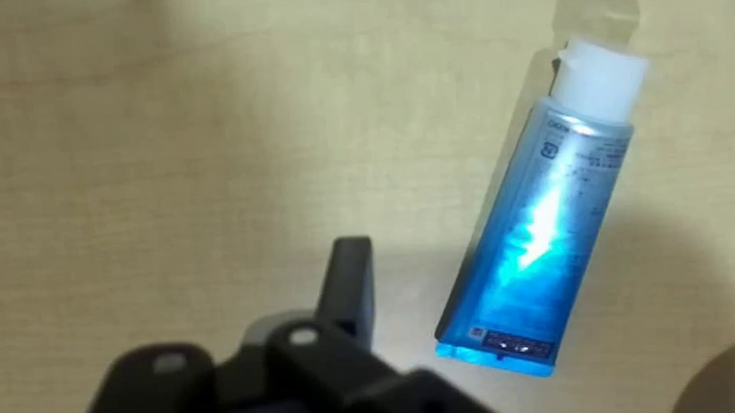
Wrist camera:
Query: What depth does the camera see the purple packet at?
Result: can't see any purple packet
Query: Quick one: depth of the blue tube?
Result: 29.8 cm
